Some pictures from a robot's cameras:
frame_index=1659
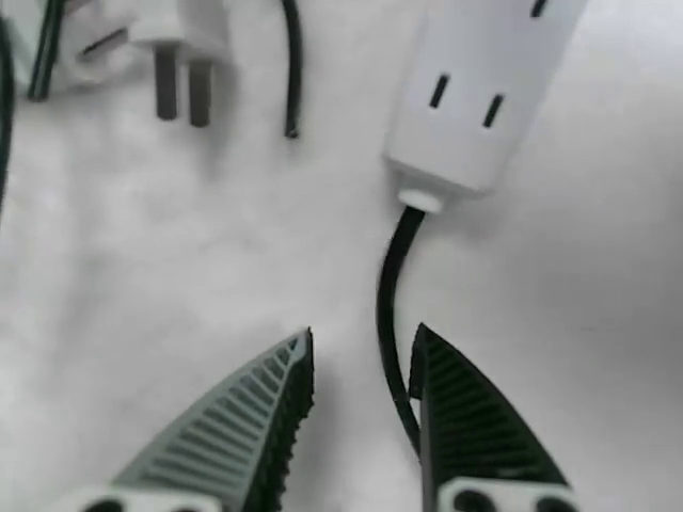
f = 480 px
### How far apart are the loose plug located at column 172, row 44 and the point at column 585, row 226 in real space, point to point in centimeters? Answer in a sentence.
From the loose plug located at column 172, row 44 to the point at column 585, row 226 it is 10.1 cm.

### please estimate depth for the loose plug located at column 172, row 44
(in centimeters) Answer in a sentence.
The loose plug located at column 172, row 44 lies at roughly 9.9 cm from the camera.

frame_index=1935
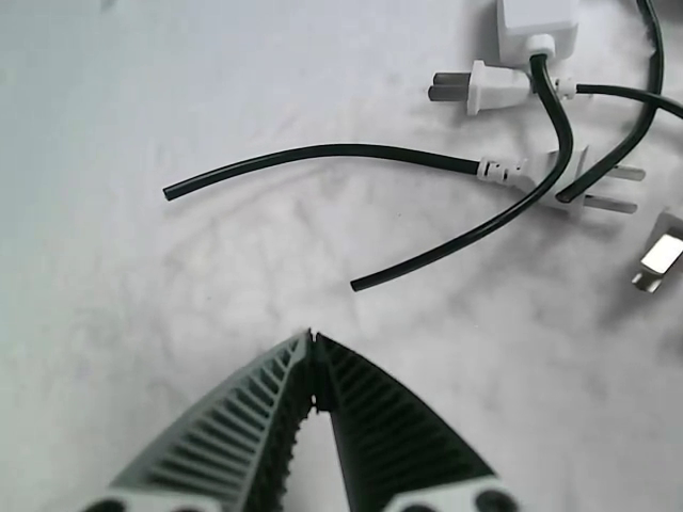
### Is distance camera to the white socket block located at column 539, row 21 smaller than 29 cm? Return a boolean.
True

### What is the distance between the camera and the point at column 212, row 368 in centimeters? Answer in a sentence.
The point at column 212, row 368 sits 15.8 cm from the camera.

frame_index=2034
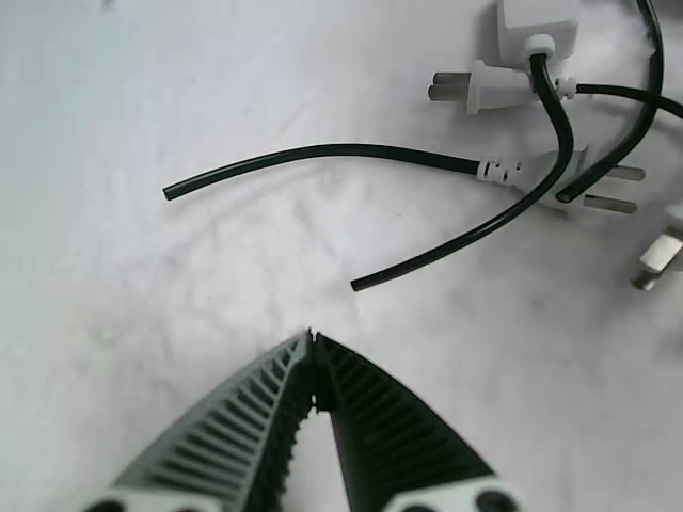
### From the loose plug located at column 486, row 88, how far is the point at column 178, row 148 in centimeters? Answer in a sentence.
As the crow flies, the loose plug located at column 486, row 88 to the point at column 178, row 148 is 11.5 cm.

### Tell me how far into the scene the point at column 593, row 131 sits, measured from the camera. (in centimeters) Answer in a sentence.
From where the picture was taken, the point at column 593, row 131 is about 15.5 cm away.

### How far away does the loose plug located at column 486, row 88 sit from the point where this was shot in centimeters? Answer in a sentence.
Along the camera's viewing axis, the loose plug located at column 486, row 88 is 16.5 cm out.

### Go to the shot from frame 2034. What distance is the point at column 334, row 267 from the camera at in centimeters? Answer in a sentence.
The distance between the lens and the point at column 334, row 267 is 15.9 cm.

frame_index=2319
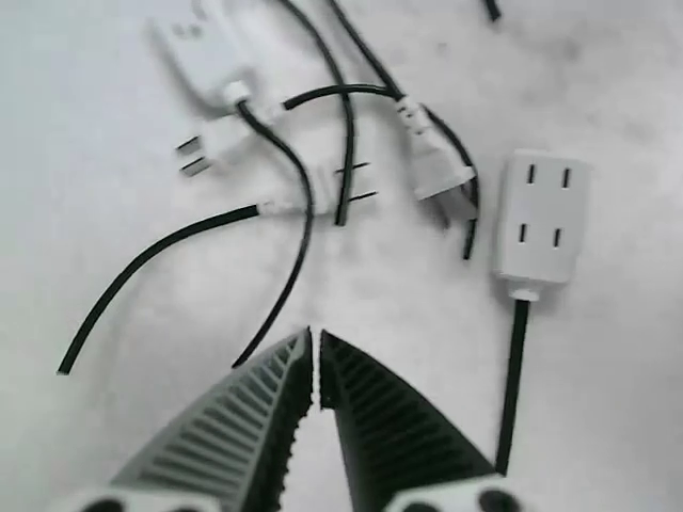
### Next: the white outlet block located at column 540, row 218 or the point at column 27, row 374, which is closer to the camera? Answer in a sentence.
In the depth comparison of the white outlet block located at column 540, row 218 and the point at column 27, row 374, the closer one is the white outlet block located at column 540, row 218.

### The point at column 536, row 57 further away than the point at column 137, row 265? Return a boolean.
False

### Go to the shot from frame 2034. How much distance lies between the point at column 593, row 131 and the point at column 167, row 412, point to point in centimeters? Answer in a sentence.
The estimated distance from the point at column 167, row 412 to the point at column 593, row 131 is 16.3 cm.

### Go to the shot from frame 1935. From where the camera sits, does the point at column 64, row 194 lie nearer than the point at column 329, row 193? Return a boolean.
False

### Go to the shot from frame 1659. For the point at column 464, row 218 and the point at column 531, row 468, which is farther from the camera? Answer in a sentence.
Out of the point at column 464, row 218 and the point at column 531, row 468, the one further from the camera is the point at column 464, row 218.

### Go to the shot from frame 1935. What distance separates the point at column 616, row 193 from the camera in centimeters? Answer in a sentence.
The range from the camera to the point at column 616, row 193 is 14.8 cm.

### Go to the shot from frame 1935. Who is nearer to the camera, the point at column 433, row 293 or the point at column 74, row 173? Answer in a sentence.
Comparing the point at column 433, row 293 and the point at column 74, row 173, the smaller distance from the camera belongs to the point at column 433, row 293.

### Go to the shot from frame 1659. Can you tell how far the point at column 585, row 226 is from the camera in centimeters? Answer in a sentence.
Along the camera's viewing axis, the point at column 585, row 226 is 11.5 cm out.

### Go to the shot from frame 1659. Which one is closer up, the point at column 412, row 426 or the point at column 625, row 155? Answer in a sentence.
Looking at the point at column 412, row 426 and the point at column 625, row 155, what sits nearer the lens is the point at column 625, row 155.

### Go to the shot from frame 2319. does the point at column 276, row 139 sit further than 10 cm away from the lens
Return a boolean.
True

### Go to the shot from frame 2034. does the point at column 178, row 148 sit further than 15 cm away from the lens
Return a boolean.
True

